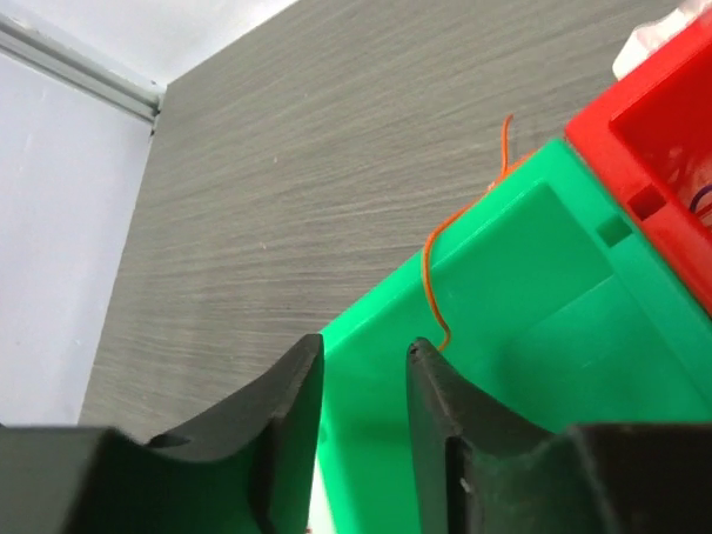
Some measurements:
### Determine the left-right offset of the green bin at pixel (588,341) from the fingertips.
Right: 8.6 centimeters

### In gripper-forward terms, how far away is the green bin from the tips?
2.6 centimeters

